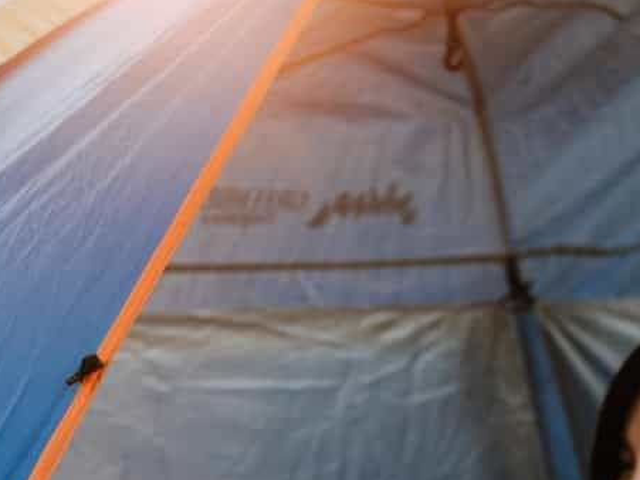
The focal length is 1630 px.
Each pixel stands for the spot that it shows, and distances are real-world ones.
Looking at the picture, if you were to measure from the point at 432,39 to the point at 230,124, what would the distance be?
1.58 m

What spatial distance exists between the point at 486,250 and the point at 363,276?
0.94 feet

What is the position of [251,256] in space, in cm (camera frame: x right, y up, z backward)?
(-15, -3, -347)

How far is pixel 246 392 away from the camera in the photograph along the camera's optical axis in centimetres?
346

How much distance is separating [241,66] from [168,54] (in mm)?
204

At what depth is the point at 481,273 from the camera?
368 cm

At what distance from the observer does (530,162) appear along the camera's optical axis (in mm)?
3585

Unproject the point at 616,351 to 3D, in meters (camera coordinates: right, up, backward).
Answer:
(0.64, -0.24, -3.58)

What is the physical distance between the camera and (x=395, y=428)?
3584 millimetres

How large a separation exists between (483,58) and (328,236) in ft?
1.62

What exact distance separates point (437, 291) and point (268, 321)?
406mm

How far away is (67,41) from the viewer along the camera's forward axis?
2.53m

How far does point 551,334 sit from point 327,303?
1.65 feet

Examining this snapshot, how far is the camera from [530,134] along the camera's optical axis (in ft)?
11.7

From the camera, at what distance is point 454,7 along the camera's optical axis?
323cm

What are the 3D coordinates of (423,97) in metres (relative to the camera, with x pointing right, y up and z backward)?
(0.22, 0.30, -3.50)

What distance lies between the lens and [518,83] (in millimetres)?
3464

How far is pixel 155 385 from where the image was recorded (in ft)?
11.1
